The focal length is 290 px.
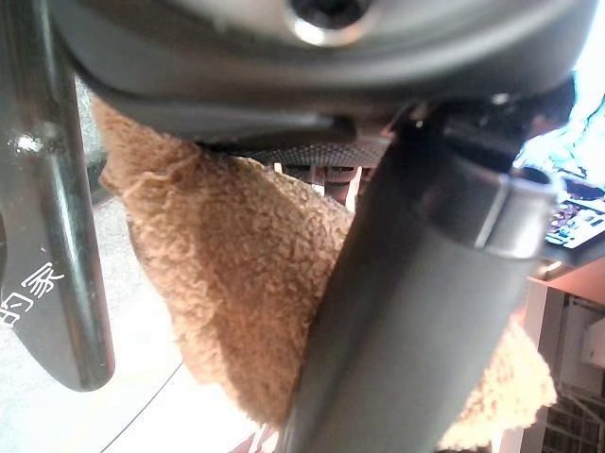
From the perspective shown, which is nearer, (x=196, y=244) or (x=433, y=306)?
(x=433, y=306)

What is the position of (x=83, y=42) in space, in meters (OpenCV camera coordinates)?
(-0.039, -0.033, 0.047)

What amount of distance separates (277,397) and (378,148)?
0.07 metres

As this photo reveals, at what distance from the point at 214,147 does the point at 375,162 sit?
0.143 ft

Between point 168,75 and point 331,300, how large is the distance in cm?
5.6

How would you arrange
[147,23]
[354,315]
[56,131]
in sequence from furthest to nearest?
[56,131] → [354,315] → [147,23]

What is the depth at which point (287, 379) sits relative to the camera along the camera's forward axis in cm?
7.8

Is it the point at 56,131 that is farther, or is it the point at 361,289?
the point at 56,131

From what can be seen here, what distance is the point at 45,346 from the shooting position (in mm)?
240

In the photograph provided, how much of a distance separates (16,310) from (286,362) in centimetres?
25.9

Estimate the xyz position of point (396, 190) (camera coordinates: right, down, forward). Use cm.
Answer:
(1.6, -1.0, 5.7)

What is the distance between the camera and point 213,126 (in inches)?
2.39

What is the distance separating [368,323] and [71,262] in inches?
10.92

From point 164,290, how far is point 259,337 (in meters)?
0.03

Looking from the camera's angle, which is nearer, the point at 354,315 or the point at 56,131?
the point at 354,315

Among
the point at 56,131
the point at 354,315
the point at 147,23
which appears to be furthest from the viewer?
the point at 56,131

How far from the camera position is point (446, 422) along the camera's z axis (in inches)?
2.48

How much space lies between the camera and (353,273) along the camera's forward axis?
64 mm

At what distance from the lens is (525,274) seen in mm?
54

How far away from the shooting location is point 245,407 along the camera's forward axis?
0.269 ft

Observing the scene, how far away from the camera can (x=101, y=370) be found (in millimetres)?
287

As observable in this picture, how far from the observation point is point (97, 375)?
0.28m

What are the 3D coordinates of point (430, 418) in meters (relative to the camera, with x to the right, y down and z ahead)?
(0.025, 0.039, 0.062)
